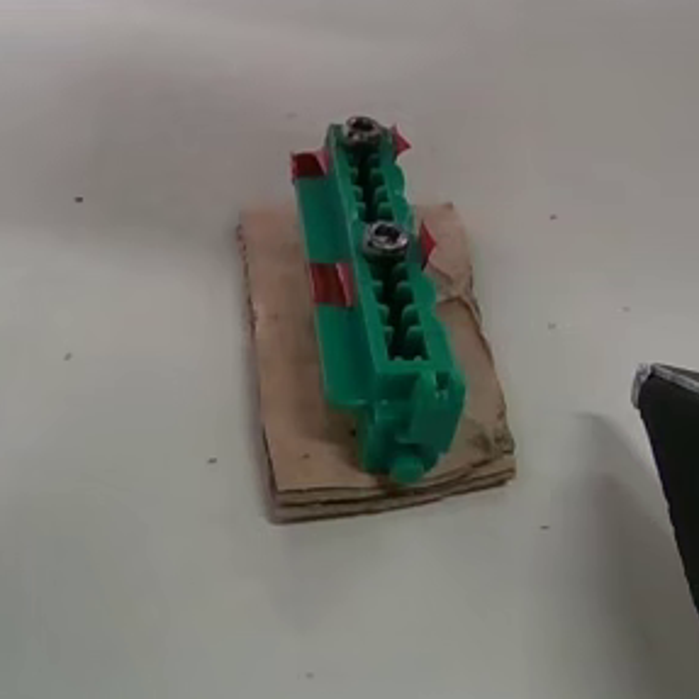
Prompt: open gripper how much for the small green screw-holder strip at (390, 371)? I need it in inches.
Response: 0.5 inches

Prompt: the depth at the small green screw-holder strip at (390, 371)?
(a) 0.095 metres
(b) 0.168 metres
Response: a

